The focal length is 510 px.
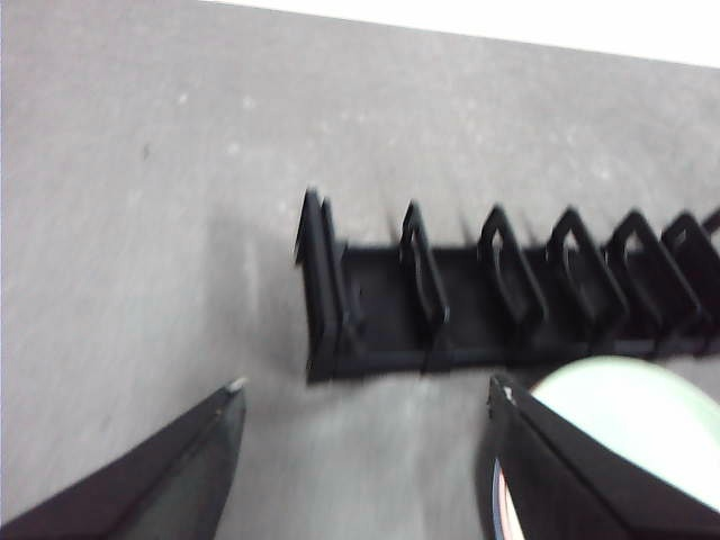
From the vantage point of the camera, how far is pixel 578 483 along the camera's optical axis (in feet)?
0.259

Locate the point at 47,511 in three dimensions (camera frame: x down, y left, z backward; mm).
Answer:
(34, 46, -73)

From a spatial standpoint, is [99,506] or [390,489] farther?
[390,489]

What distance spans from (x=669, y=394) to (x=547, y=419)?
0.367m

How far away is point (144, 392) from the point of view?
337 millimetres

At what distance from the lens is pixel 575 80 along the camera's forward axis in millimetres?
728

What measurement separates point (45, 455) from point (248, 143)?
31.8 cm

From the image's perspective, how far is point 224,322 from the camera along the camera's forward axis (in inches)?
14.96

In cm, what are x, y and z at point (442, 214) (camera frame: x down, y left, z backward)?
(-5.6, -7.3, -50.5)

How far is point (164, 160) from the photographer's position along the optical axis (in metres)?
0.467

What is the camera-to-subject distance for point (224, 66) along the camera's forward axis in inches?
22.49

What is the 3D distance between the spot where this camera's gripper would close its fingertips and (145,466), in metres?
0.054

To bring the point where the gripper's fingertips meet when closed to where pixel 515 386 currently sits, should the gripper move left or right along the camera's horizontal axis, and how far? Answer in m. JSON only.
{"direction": "right", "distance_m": 0.031}

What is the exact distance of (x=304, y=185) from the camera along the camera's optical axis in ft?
1.597

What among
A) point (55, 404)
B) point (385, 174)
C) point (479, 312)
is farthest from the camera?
point (385, 174)

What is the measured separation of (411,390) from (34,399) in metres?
0.248

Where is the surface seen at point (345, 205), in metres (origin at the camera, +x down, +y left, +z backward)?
(-0.062, 0.022, -0.483)

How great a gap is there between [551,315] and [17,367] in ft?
1.317

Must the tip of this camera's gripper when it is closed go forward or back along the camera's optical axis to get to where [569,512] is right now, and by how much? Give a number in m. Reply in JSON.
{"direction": "back", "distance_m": 0.040}

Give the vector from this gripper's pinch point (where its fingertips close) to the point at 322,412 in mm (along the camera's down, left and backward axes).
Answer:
(69, 33, -231)

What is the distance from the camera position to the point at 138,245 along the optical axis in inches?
15.91

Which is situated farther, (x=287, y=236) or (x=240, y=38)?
(x=240, y=38)

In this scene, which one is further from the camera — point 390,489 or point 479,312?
point 479,312

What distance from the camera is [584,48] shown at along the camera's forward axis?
0.795 meters

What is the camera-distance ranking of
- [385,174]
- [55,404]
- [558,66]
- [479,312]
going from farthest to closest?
[558,66] → [385,174] → [479,312] → [55,404]

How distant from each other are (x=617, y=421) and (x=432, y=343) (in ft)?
0.518

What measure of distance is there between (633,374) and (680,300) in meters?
0.076
